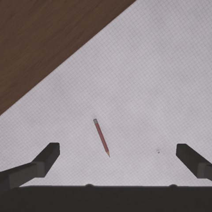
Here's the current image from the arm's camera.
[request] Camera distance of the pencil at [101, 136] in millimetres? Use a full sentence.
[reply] Relative to the camera, the pencil at [101, 136] sits at a depth of 372 mm.
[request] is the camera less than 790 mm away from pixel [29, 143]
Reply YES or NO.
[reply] YES.
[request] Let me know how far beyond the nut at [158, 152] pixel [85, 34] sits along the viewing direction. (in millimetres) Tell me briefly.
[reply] Depth-wise, pixel [85, 34] exceeds the nut at [158, 152] by 684 mm.
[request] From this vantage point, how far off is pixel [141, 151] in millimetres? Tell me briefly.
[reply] The range from the camera to pixel [141, 151] is 384 mm.
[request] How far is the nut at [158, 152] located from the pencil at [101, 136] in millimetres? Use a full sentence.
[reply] The direct distance between the nut at [158, 152] and the pencil at [101, 136] works out to 161 mm.
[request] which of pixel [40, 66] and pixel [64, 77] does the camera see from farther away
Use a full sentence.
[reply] Between pixel [64, 77] and pixel [40, 66], the one that lies farther from the camera is pixel [40, 66].
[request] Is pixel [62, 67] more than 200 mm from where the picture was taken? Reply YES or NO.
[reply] YES.
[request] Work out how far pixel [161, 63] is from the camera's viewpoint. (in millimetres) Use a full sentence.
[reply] The estimated depth of pixel [161, 63] from the camera is 345 mm.
